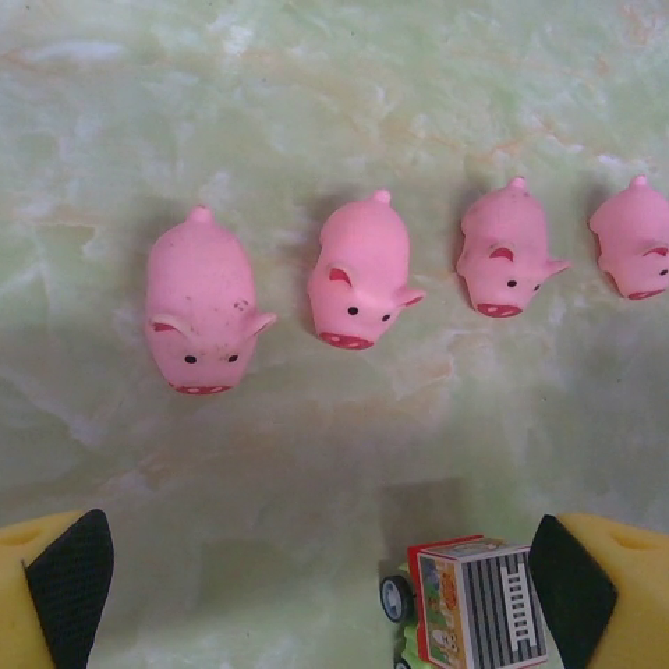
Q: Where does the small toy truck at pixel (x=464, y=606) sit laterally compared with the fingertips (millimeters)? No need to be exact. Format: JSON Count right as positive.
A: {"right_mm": 36}
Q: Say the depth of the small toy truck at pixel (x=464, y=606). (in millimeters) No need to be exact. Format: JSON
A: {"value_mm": 137}
